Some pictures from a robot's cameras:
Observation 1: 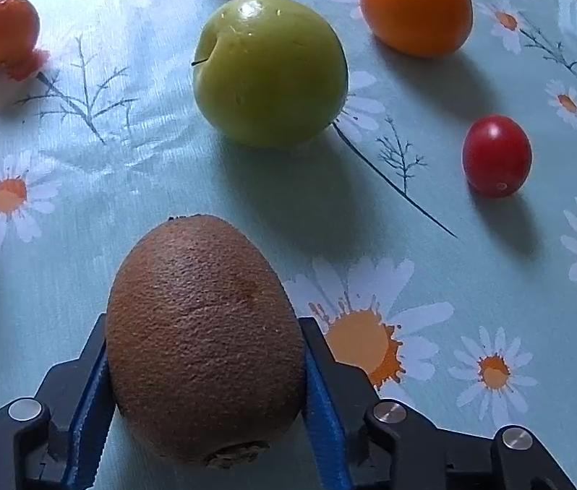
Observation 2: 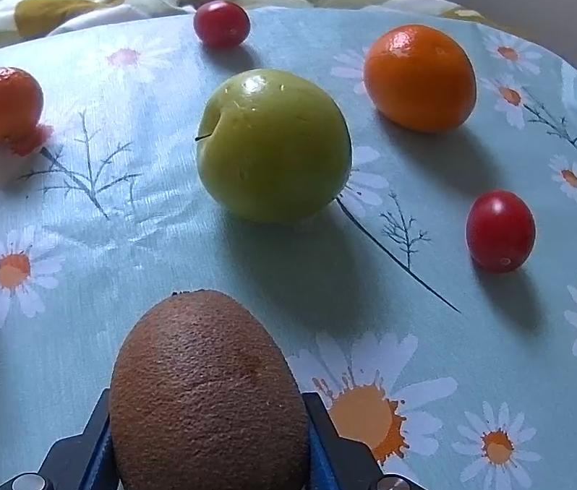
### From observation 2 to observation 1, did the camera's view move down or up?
Down.

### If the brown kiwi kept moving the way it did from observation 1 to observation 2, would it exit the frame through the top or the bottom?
The bottom.

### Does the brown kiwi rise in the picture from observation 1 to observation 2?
No.

